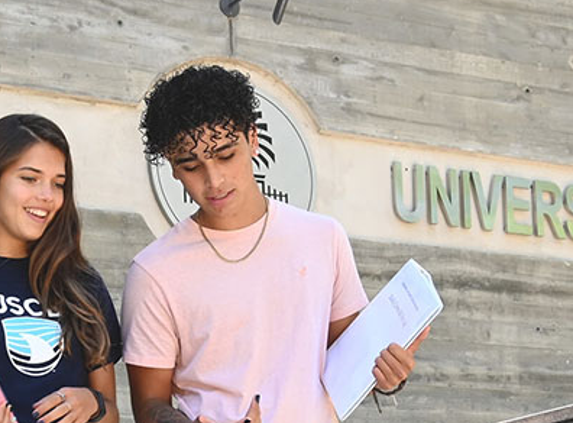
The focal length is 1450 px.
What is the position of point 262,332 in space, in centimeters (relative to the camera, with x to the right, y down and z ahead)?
(-5, 24, 290)

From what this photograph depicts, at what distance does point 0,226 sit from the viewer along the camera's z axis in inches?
114

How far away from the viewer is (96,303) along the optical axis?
2.89 m

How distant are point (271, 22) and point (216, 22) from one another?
32 centimetres

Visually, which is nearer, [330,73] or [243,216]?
[243,216]

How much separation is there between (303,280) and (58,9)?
4003mm

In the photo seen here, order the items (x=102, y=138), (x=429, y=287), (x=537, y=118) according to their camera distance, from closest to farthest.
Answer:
(x=429, y=287), (x=102, y=138), (x=537, y=118)

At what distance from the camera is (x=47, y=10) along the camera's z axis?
6625 millimetres

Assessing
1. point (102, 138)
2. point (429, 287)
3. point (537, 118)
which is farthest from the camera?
point (537, 118)

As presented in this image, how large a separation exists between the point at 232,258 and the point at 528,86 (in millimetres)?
5396

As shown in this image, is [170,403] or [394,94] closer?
[170,403]

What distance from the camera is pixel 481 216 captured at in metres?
7.78

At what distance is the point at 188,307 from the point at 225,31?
14.3ft

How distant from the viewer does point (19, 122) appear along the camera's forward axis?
2.93 metres

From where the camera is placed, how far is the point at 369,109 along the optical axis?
7.54 metres

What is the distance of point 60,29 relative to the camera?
6.63 m

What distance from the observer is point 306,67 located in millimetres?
7348

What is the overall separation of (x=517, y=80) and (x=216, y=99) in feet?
17.5

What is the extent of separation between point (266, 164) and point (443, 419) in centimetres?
161

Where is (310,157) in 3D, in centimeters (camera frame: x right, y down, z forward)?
(12, -27, 725)

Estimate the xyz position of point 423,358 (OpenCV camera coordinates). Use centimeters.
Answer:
(70, 75, 743)

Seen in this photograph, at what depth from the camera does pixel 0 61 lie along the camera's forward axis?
6437 millimetres

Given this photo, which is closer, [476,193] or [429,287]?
[429,287]
